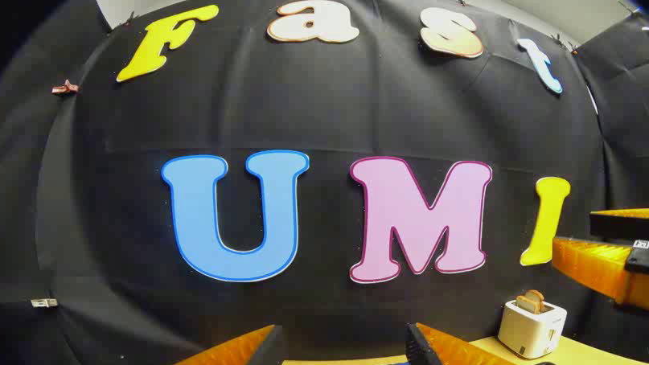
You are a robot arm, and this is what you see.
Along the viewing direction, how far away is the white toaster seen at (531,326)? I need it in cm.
41 cm.

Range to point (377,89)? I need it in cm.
57 cm.

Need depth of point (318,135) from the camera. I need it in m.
0.55 m.

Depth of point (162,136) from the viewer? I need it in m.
0.55 m.

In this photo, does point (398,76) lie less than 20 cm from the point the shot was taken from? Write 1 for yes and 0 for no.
0

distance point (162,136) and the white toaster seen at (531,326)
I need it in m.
1.14 m.

